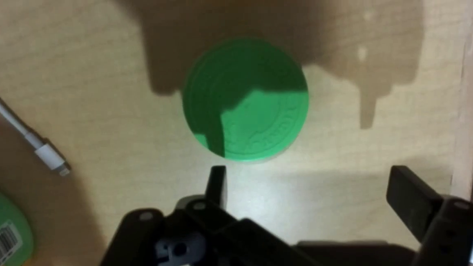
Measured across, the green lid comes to 7.1 centimeters.
